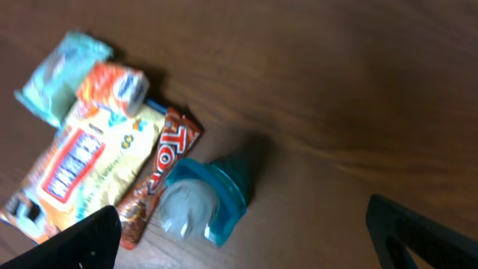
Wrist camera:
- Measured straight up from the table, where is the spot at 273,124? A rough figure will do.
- approximately 0 inches
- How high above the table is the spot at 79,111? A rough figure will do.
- approximately 1 inch
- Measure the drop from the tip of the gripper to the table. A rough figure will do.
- approximately 8 inches
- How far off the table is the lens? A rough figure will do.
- approximately 12 inches
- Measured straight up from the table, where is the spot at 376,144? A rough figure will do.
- approximately 0 inches
